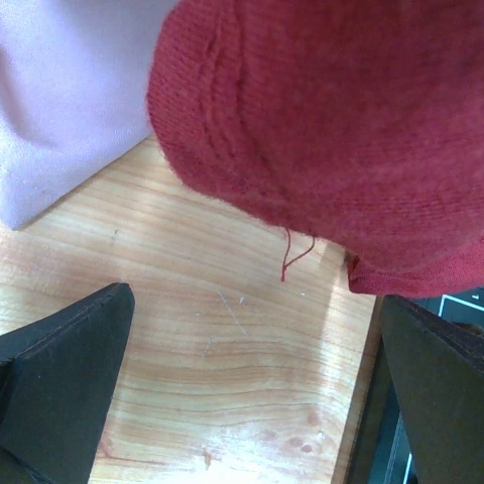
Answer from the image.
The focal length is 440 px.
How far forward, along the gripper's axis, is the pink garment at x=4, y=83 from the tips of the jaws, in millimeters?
38
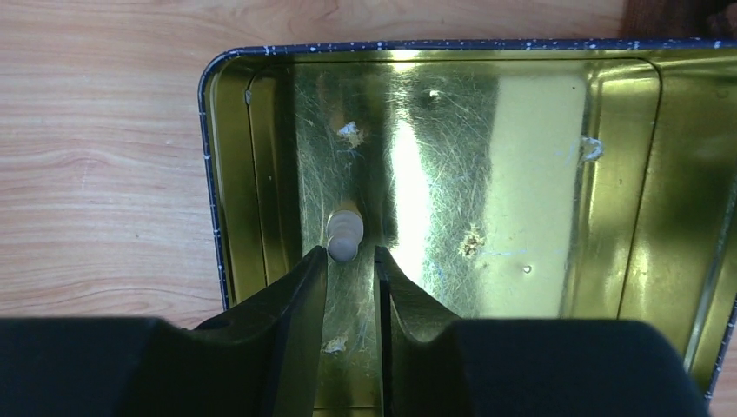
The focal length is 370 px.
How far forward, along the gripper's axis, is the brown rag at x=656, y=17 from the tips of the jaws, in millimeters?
69
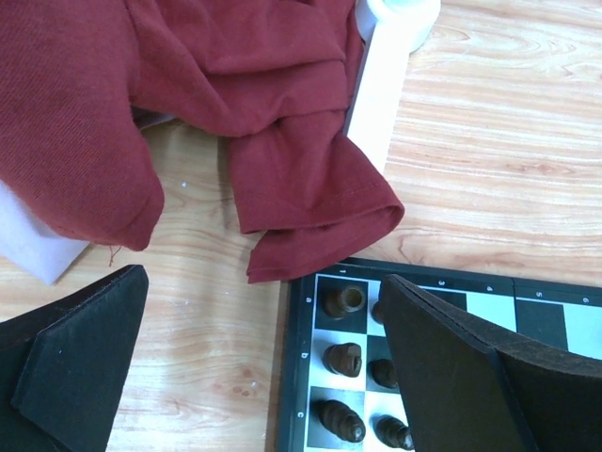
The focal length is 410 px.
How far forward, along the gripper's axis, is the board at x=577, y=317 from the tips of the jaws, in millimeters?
42
